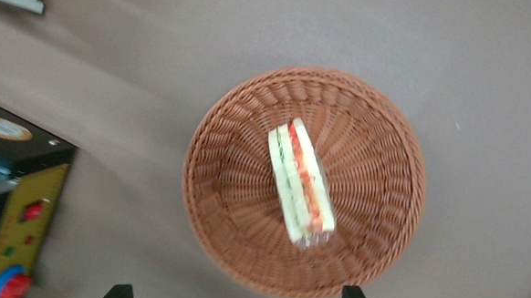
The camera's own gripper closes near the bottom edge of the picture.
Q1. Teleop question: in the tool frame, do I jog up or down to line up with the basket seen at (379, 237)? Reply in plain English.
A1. Move the gripper down.

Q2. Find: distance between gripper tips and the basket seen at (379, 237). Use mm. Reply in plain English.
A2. I'd put it at 332 mm.

